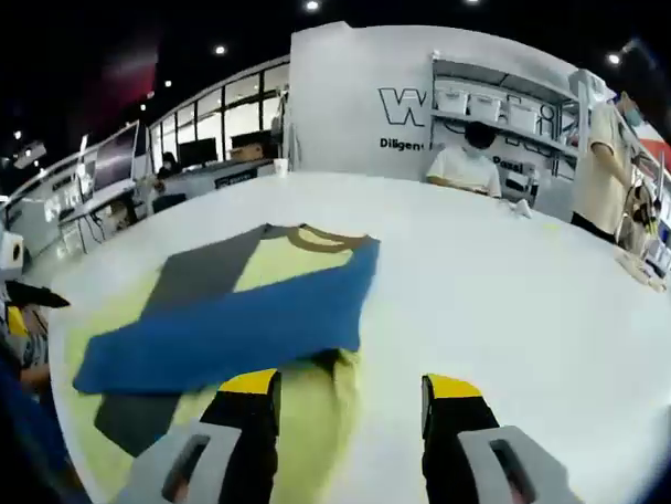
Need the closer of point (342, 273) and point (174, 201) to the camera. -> point (342, 273)
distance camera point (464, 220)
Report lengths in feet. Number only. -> 1.6
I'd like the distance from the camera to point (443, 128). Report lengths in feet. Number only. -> 6.9
